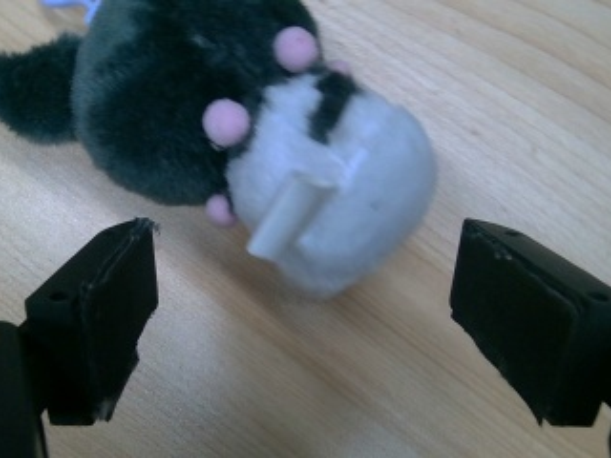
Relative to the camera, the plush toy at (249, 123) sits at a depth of 9 cm.
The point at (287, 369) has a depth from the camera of 14 cm.
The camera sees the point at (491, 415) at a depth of 14 cm.
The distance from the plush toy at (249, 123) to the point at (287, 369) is 9 cm.
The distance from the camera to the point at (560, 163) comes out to 14 cm.
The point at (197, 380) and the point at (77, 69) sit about 10 cm from each other.
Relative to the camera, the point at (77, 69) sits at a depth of 10 cm.
